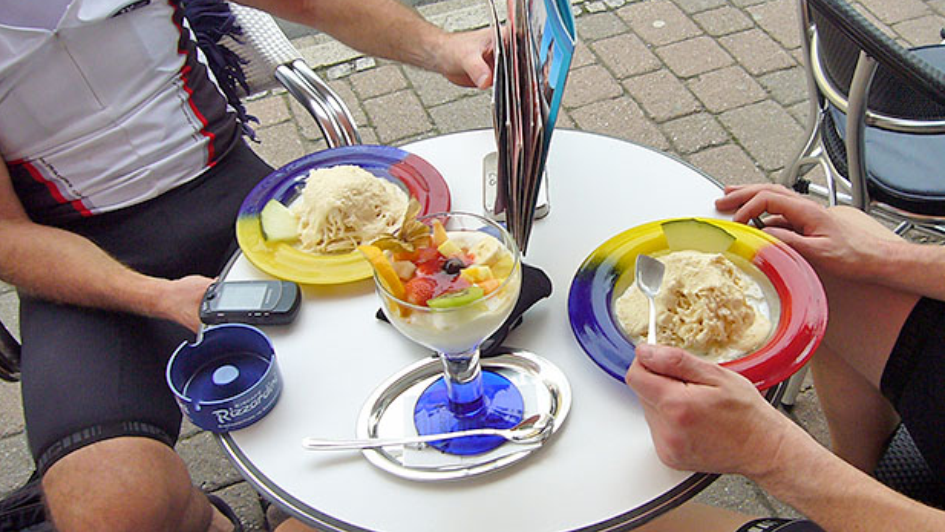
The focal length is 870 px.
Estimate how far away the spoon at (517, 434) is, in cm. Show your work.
Edges: (313, 451), (554, 428)
True span across the view: about 20.8 cm
Span in the image = sqrt((554 - 313)^2 + (451 - 428)^2) = 242 px
Distance = focal length * true span / span in the image = 870 * 20.8 / 242 = 74.8 cm
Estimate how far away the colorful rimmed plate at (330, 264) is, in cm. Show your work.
Edges: (240, 209), (449, 209)
True span across the view: about 23.9 cm
Span in the image = 449 - 240 = 209 px
Distance = focal length * true span / span in the image = 870 * 23.9 / 209 = 99.5 cm
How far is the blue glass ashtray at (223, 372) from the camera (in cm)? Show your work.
Edges: (166, 378), (281, 378)
True span across the view: about 11.1 cm
Span in the image = 281 - 166 = 115 px
Distance = focal length * true span / span in the image = 870 * 11.1 / 115 = 84.0 cm
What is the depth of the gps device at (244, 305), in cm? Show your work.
Edges: (201, 302), (301, 302)
True span across the view: about 10.9 cm
Span in the image = 301 - 201 = 100 px
Distance = focal length * true span / span in the image = 870 * 10.9 / 100 = 94.8 cm
